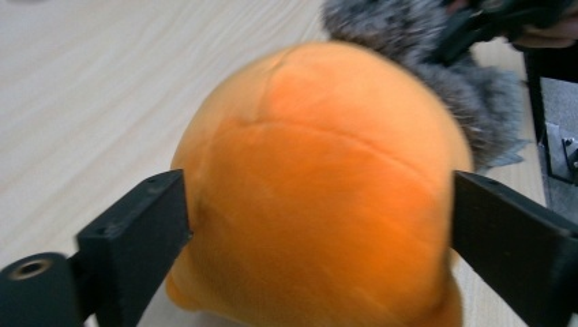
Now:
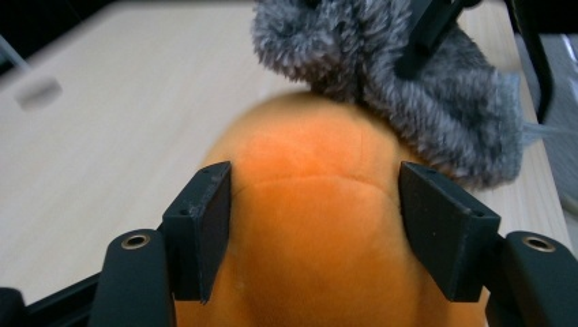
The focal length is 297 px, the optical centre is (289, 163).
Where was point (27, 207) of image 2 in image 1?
[15, 107]
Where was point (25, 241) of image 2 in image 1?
[12, 141]
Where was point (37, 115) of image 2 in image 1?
[26, 13]
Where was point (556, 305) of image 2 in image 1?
on the gripper
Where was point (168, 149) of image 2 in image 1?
[182, 80]
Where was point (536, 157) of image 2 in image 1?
[530, 158]
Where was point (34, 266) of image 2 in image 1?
[24, 168]
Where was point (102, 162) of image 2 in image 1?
[107, 79]
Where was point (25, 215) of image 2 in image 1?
[12, 115]
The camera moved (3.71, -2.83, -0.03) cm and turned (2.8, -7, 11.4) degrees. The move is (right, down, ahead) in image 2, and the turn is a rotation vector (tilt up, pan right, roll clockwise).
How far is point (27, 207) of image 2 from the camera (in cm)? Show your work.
In image 1: (15, 107)
Lens distortion: small
With the camera's turn undone = (15, 107) rotated by (-2.8, 7, -11.4) degrees = (73, 173)
Shift in x = 73 - 27 = 46 px
Pixels from centre = 73 - 289 = -216 px
Depth = (focal length * move right - pixels from centre * move ahead) / shift = (297 * 3.71 - (-216) * (-0.03)) / 46 = (1101.87 - 6.48) / 46 = 1095.39 / 46 = 23.8 cm
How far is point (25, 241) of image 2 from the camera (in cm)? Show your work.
In image 1: (12, 141)
Lens distortion: small
With the camera's turn undone = (12, 141) rotated by (-2.8, 7, -11.4) degrees = (75, 203)
Shift in x = 75 - 25 = 50 px
Pixels from centre = 75 - 289 = -214 px
Depth = (focal length * move right - pixels from centre * move ahead) / shift = (297 * 3.71 - (-214) * (-0.03)) / 50 = (1101.87 - 6.42) / 50 = 1095.45 / 50 = 21.9 cm
